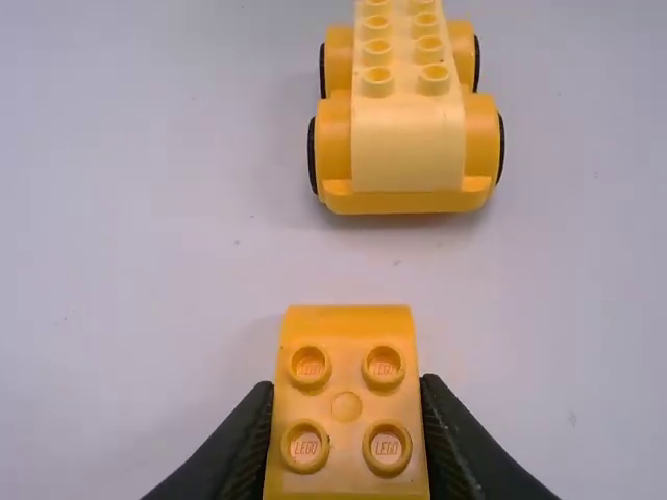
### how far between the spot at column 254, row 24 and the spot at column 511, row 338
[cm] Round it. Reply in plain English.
22 centimetres or so.

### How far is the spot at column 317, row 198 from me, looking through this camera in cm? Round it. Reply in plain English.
About 15 centimetres from the camera.

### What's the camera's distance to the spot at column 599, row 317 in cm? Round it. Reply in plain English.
It's roughly 12 centimetres from the lens.

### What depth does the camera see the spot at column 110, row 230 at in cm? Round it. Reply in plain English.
Depth: 15 centimetres.

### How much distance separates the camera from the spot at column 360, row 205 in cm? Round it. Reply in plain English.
I'd say 13 centimetres.

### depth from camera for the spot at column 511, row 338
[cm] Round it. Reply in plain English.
11 centimetres.

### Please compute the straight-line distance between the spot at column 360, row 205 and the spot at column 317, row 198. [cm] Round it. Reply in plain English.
Just about 3 centimetres.

